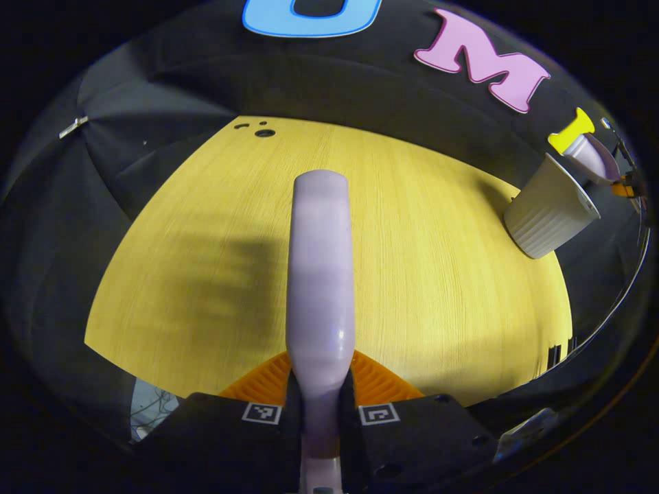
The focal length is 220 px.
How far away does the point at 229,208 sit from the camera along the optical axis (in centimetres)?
34.7

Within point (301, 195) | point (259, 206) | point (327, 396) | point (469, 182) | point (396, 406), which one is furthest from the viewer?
point (469, 182)

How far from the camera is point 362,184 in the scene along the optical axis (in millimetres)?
438

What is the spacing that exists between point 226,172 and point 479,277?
22.17 inches

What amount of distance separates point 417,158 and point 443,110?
201 mm

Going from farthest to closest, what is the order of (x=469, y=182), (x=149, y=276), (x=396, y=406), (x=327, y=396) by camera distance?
(x=469, y=182)
(x=149, y=276)
(x=327, y=396)
(x=396, y=406)

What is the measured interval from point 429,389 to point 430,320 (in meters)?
0.120

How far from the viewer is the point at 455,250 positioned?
0.375 m

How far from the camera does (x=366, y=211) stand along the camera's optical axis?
393 mm

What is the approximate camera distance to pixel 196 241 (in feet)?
0.979

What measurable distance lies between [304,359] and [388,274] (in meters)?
0.248

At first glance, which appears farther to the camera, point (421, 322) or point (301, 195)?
point (421, 322)

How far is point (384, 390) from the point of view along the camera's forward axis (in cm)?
8.5

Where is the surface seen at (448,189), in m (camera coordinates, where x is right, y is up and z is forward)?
(0.314, 0.173, 0.499)

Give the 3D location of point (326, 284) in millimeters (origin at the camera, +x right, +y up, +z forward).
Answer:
(-1, -22, 110)

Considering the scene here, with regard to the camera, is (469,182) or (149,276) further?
(469,182)

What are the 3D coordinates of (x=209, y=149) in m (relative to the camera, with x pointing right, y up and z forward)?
(-0.307, 0.291, 0.454)

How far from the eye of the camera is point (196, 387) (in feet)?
0.579

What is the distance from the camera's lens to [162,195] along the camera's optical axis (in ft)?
1.118

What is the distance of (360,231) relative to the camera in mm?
361

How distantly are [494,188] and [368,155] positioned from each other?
481mm

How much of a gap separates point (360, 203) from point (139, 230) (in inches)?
16.64

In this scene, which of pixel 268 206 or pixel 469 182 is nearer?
pixel 268 206
